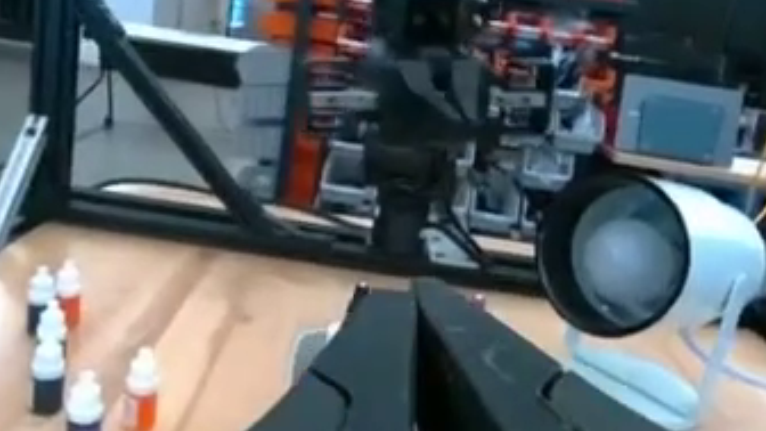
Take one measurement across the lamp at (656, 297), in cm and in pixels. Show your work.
Physical size ≈ 14.3 cm
Edges: (536, 242), (735, 333)
Apparent size = √((735 − 536)² + (333 − 242)²) = 219 px
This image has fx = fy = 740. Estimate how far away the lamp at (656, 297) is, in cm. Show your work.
Depth = focal length × physical size ÷ apparent size = 740 × 14.3 ÷ 219 = 48.3 cm
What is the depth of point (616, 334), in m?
0.47
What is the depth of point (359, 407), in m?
0.07
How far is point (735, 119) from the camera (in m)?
2.19
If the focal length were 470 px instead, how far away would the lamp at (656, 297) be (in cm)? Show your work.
Depth = focal length × physical size ÷ apparent size = 470 × 14.3 ÷ 219 = 30.7 cm
